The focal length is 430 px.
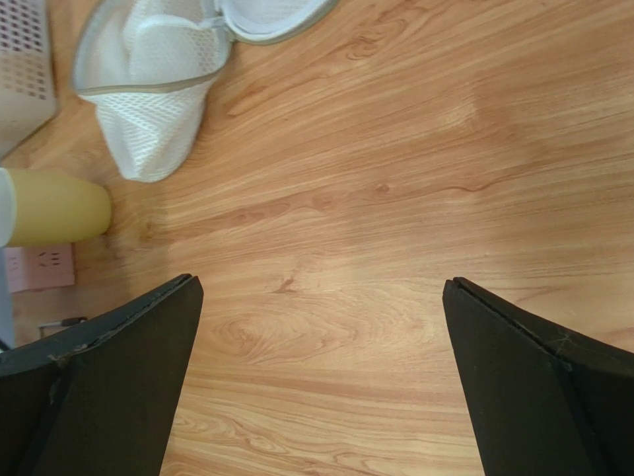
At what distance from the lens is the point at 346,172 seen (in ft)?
0.985

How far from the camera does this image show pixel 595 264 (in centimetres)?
21.2

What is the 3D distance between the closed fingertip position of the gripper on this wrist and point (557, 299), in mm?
147

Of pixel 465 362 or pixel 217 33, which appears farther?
pixel 217 33

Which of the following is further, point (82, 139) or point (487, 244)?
point (82, 139)

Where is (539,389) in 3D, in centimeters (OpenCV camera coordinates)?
(4.4, 3.0, 8.2)

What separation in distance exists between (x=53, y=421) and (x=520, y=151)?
0.237 metres

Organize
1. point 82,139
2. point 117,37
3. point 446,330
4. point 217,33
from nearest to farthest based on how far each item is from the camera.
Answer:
point 446,330 → point 217,33 → point 117,37 → point 82,139

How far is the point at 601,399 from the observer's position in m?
0.064

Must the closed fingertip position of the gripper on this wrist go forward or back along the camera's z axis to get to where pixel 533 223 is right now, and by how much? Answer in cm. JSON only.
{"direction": "forward", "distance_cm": 8.0}

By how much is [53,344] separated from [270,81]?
294mm

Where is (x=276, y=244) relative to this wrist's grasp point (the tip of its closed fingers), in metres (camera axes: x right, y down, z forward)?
(-0.033, -0.012, 0.192)

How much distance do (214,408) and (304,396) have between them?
111mm

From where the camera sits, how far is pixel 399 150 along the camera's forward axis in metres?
0.276

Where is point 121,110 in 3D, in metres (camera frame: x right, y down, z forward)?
(-0.158, -0.103, 0.344)

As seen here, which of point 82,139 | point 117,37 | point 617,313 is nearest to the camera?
point 617,313

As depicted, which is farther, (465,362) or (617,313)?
(617,313)

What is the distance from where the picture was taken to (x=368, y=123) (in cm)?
28.8

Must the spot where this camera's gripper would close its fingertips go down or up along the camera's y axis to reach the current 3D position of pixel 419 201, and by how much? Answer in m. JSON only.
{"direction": "up", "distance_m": 0.040}

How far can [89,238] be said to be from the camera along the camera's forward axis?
1.727ft

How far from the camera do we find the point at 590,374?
0.219 ft

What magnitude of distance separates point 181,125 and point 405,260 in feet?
0.721

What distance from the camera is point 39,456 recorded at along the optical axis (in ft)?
0.226

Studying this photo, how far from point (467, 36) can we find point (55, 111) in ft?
1.792

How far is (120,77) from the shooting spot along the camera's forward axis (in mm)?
382

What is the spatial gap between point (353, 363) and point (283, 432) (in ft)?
0.314

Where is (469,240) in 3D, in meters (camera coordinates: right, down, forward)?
(0.090, 0.001, 0.250)
